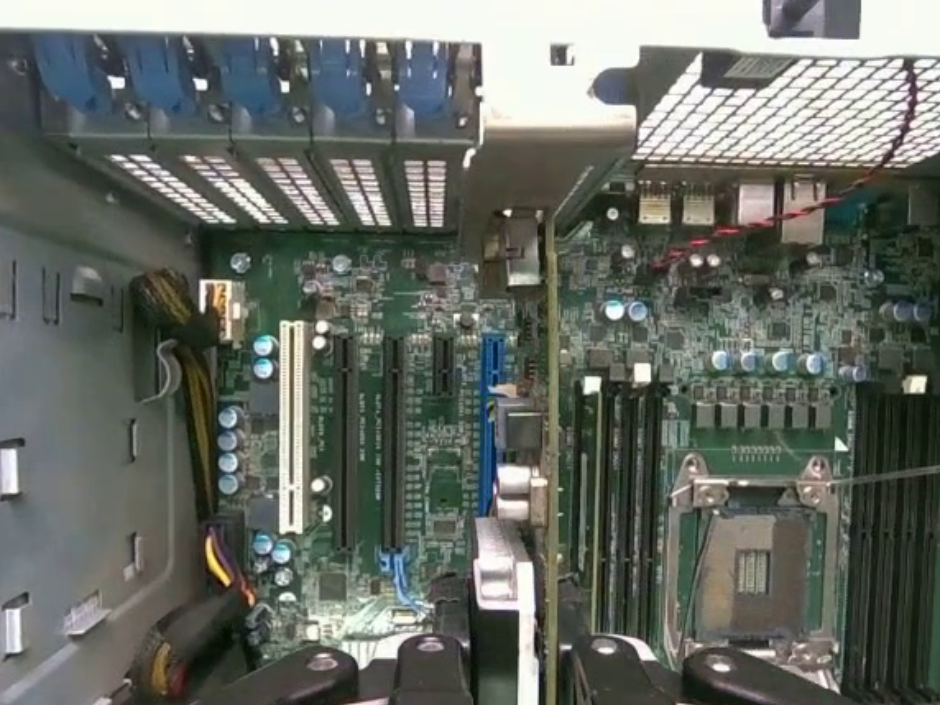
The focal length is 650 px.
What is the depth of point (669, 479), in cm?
27.9
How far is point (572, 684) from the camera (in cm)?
10.8
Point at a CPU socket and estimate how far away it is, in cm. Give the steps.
Pixel: (755, 567)
Opposite edges: (663, 555), (837, 563)
Size in the image = √((837 − 663)² + (563 − 555)²) = 174 px
True size ≈ 7.9 cm
Depth = focal length × true size ÷ size in the image = 650 × 7.9 ÷ 174 = 29.5 cm
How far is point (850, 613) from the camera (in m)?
0.282
